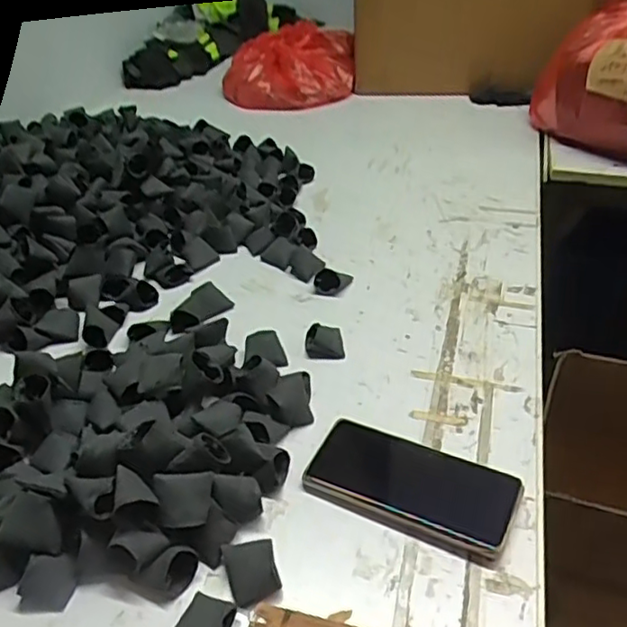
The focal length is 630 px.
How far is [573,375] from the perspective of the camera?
3.622 feet

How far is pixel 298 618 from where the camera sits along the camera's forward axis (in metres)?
0.417

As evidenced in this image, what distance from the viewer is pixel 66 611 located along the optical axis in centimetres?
43.9

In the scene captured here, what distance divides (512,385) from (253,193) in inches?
18.67

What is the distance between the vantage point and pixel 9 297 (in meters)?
0.667

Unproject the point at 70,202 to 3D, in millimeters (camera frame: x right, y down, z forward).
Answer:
(-298, -137, 775)

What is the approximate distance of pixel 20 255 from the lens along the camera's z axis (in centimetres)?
71.2

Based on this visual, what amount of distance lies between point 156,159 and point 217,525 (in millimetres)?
555

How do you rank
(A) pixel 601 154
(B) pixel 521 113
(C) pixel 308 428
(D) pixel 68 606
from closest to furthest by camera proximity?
1. (D) pixel 68 606
2. (C) pixel 308 428
3. (A) pixel 601 154
4. (B) pixel 521 113

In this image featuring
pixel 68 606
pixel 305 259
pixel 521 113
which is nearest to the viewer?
pixel 68 606

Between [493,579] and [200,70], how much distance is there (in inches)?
48.93

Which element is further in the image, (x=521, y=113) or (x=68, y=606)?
(x=521, y=113)

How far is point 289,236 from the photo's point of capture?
0.803 m

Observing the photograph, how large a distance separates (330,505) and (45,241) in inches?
18.56

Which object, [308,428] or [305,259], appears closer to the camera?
[308,428]

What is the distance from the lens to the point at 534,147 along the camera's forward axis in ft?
3.348

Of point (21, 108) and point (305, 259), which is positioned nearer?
point (305, 259)

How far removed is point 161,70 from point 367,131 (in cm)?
50.5

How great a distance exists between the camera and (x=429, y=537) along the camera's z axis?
47.2 cm

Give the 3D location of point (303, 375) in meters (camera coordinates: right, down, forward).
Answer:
(-0.010, 0.058, 0.594)

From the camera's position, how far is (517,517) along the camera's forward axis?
1.601 feet

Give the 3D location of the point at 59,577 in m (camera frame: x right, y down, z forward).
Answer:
(-0.181, 0.189, 0.452)

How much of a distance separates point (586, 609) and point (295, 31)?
1.189 metres
